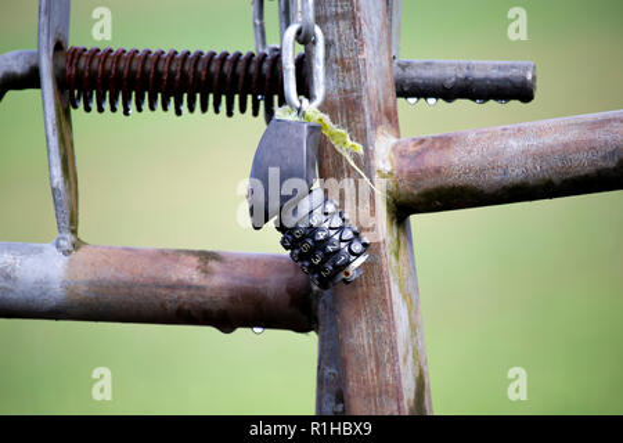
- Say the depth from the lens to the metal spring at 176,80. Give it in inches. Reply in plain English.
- From the viewpoint of this photo, the metal spring at 176,80 is 28.1 in away.
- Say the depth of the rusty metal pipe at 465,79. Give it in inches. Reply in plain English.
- From the viewpoint of this photo, the rusty metal pipe at 465,79 is 30.3 in away.
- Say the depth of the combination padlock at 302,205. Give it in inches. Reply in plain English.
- From the viewpoint of this photo, the combination padlock at 302,205 is 23.5 in away.
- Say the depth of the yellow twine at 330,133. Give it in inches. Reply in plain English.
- From the viewpoint of this photo, the yellow twine at 330,133 is 24.6 in away.
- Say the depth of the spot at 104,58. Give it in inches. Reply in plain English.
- From the viewpoint of this photo, the spot at 104,58 is 28.3 in away.
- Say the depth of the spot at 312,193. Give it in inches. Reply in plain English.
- From the viewpoint of this photo, the spot at 312,193 is 23.6 in away.
